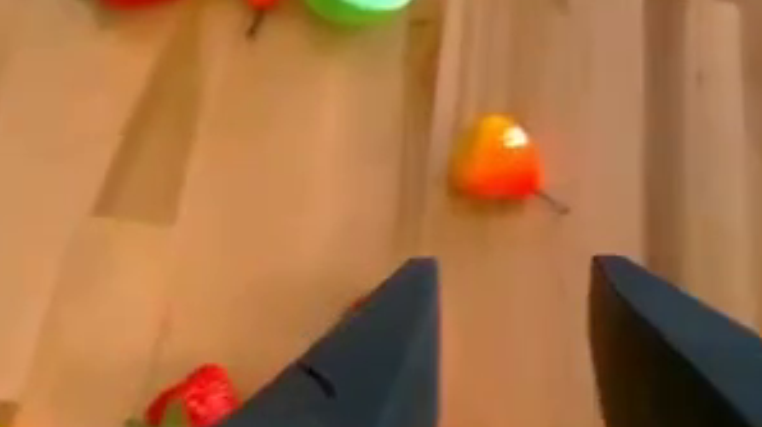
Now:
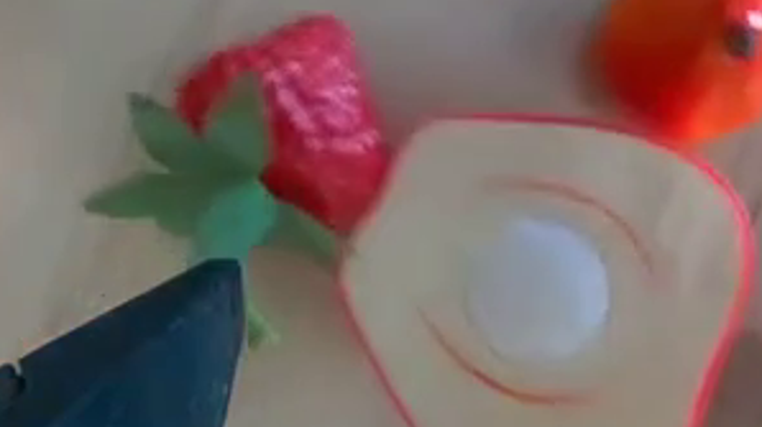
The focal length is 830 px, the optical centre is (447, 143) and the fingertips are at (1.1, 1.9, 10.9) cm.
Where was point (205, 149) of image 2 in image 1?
out of view
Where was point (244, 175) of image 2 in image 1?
out of view
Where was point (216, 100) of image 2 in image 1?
[163, 413]
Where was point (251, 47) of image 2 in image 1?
[177, 386]
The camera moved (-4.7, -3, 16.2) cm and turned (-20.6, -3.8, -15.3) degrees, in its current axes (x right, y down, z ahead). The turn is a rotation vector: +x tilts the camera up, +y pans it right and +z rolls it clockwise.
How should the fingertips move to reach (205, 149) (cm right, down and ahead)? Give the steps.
Same point in image 1: out of view, so can't triangulate
Depth by eye ≈ 11.4 cm
Right of the camera = (x − centre x) × depth ÷ focal length = (205 − 447) × 11.4 ÷ 830 = -3.3 cm
Down from the camera = (y − centre y) × depth ÷ focal length = (149 − 143) × 11.4 ÷ 830 = 0.1 cm
From the fingertips = (right, down, depth) − fingertips = (-3.3, 0.1, 11.4) − (1.1, 1.9, 10.9) = (-4.4, -1.8, 0.5) cm
Between the fingers? maybe
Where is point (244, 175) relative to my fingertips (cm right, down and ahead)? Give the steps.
Same point in image 1: out of view, so can't triangulate
Depth by eye ≈ 11.2 cm
Right of the camera = (x − centre x) × depth ÷ focal length = (244 − 447) × 11.2 ÷ 830 = -2.7 cm
Down from the camera = (y − centre y) × depth ÷ focal length = (175 − 143) × 11.2 ÷ 830 = 0.4 cm
From the fingertips = (right, down, depth) − fingertips = (-2.7, 0.4, 11.2) − (1.1, 1.9, 10.9) = (-3.8, -1.5, 0.3) cm
Between the fingers? maybe
